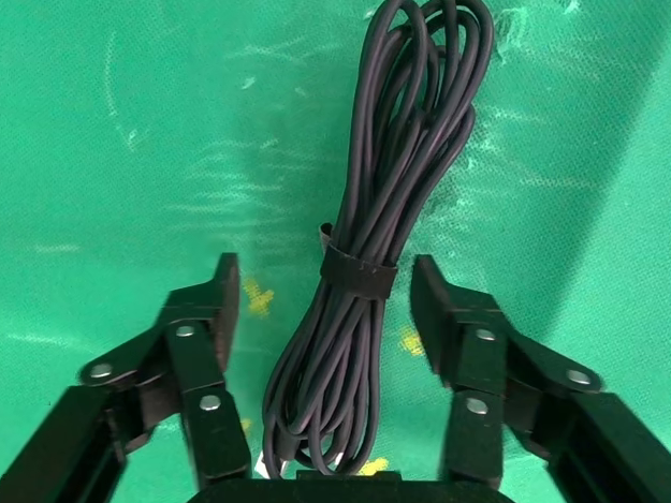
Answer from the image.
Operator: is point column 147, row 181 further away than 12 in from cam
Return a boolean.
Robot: false
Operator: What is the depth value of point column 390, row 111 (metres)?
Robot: approximately 0.153 m
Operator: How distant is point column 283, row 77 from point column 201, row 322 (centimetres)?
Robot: approximately 9.4 cm
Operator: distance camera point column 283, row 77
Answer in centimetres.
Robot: approximately 16.6 cm
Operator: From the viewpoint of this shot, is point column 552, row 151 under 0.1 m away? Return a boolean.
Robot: false
